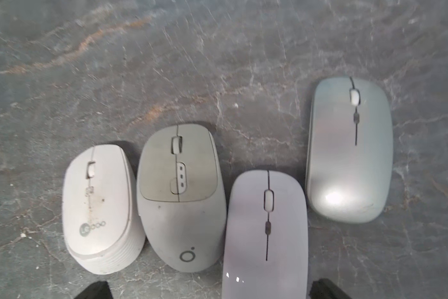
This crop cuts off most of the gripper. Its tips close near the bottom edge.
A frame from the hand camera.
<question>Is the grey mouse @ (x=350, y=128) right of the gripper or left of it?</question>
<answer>right</answer>
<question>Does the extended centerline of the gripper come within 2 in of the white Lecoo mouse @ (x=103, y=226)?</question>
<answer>No.</answer>
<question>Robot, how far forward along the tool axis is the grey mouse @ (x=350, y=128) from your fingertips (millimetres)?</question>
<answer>97</answer>
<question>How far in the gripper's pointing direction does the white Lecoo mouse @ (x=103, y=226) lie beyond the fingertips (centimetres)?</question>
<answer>6.3</answer>
